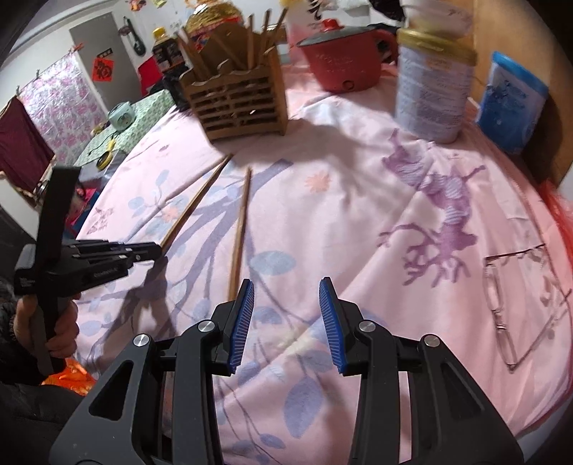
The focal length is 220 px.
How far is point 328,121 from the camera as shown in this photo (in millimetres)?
327

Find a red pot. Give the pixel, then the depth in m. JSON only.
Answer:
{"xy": [343, 60], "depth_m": 0.306}

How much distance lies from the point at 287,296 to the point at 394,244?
0.372ft

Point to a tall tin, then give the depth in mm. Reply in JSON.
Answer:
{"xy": [433, 86], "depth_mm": 205}

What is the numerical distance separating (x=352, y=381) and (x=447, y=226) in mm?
181

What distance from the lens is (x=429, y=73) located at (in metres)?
0.19

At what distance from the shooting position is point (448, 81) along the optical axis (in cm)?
18.5

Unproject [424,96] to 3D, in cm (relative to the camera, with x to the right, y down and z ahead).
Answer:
(19.6, -18.9, 22.8)

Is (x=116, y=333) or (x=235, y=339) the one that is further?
(x=116, y=333)

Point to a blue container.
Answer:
(509,104)

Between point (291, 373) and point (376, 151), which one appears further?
point (376, 151)

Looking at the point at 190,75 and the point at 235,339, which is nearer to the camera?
the point at 235,339

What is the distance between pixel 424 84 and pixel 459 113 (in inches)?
2.89

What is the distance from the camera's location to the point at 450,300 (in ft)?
0.50

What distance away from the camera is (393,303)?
0.549 ft

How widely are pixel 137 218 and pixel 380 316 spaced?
344 millimetres

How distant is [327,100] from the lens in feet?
1.23

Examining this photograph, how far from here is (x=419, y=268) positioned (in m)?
0.18

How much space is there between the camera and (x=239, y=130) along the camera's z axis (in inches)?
12.83

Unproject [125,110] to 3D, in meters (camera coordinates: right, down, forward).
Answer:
(-1.230, -0.897, 1.154)
